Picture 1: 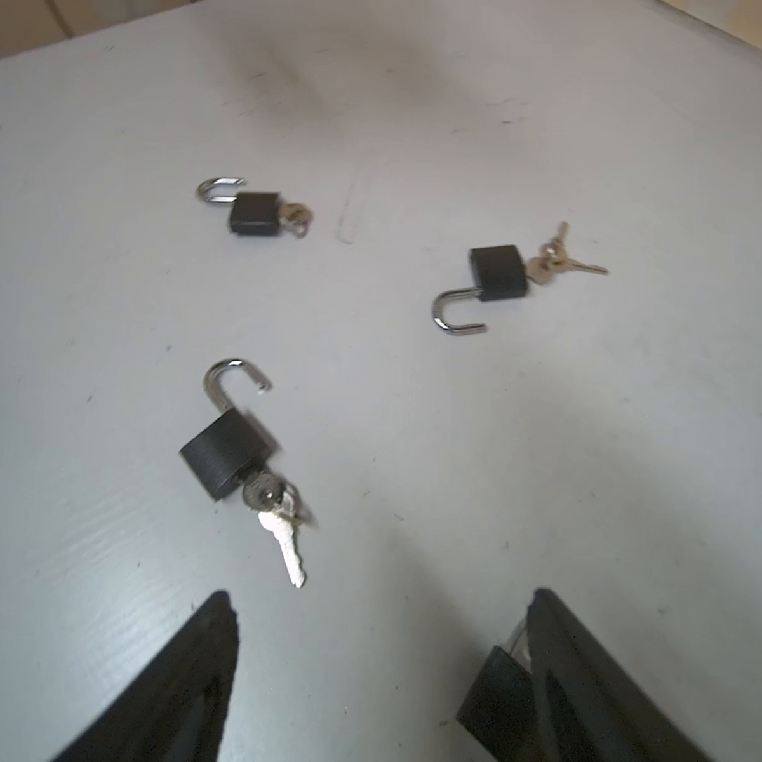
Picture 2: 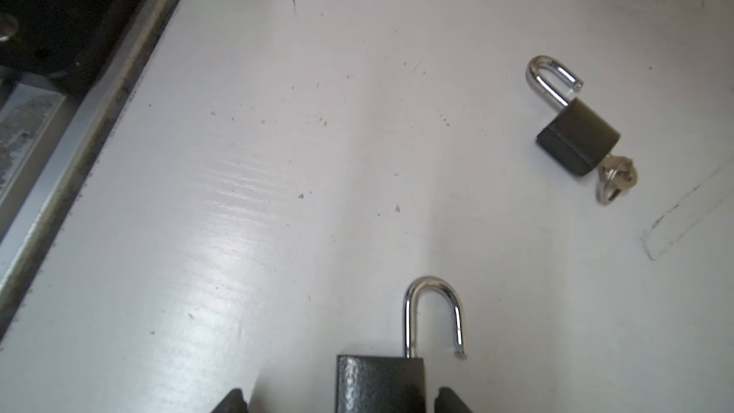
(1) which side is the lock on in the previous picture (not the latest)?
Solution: left
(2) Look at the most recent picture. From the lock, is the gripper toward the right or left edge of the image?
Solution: left
